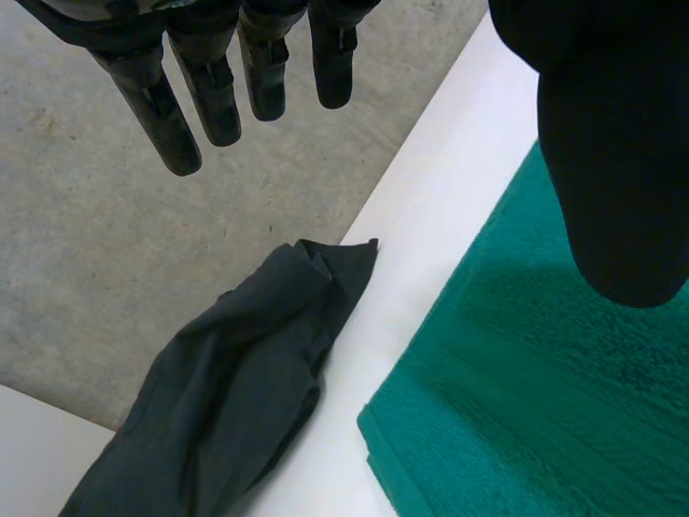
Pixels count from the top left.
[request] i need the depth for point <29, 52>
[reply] 514 millimetres
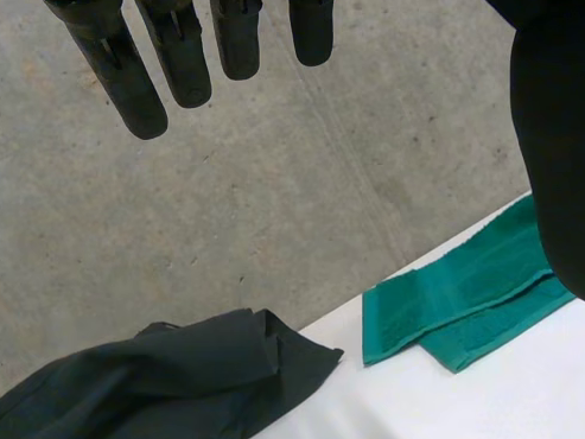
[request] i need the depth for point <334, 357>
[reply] 450 millimetres
